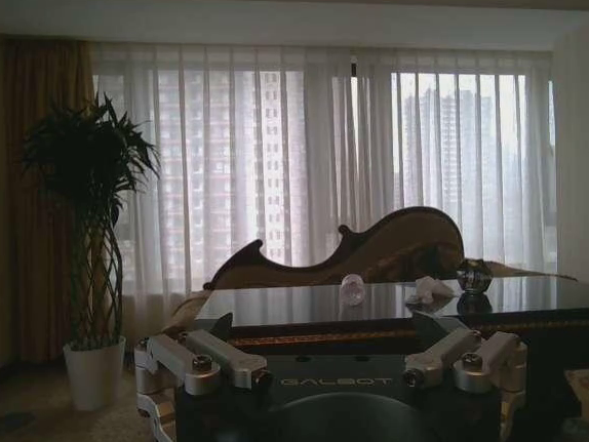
Compared with the spot at (x=383, y=130), is the spot at (x=84, y=34) farther from the camera? no
How much further from the lens than the spot at (x=310, y=277) is the spot at (x=252, y=104) (meters)? Digits only. 0.62
Estimate depth: the spot at (x=143, y=191). Answer in meters. Digits only. 3.01
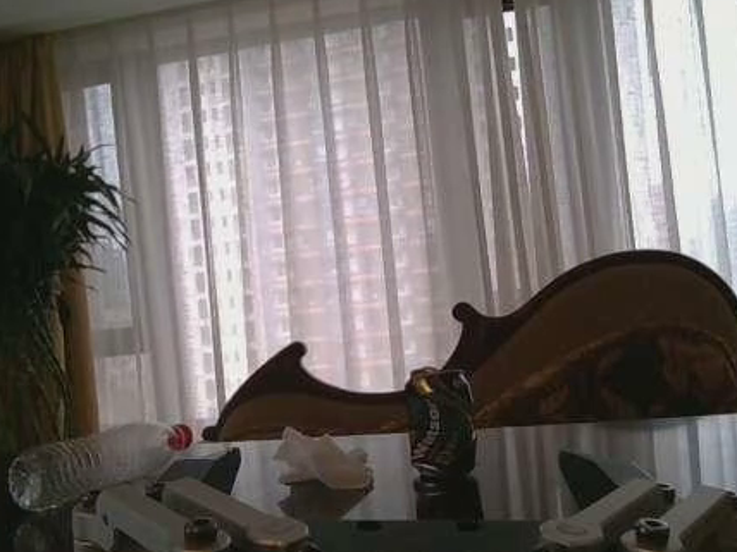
Estimate depth: the spot at (x=445, y=183). Answer in meters. Digits only. 2.67
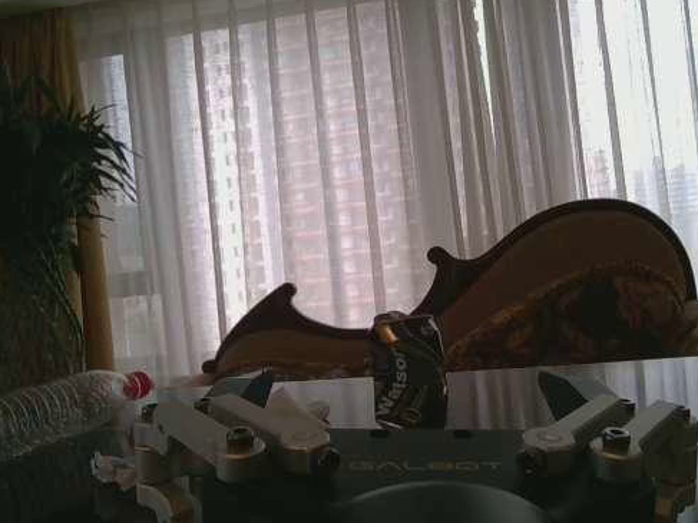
Estimate depth: the spot at (x=191, y=212). Answer in meters. Digits only. 2.71
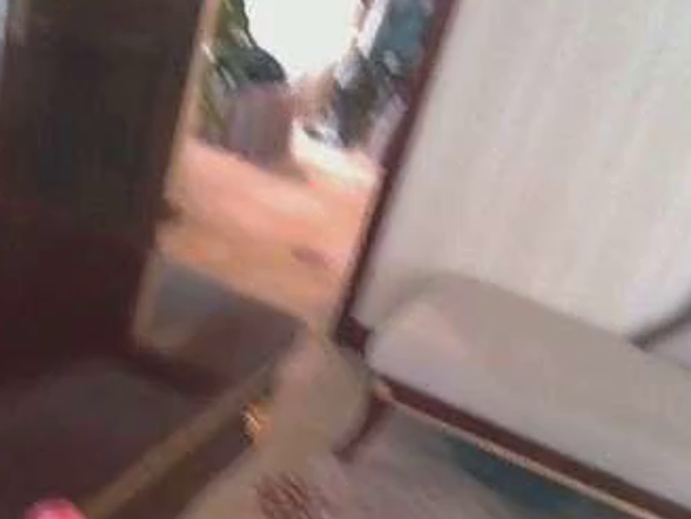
Estimate depth: the spot at (x=670, y=60). Answer in meters. Digits only. 2.20
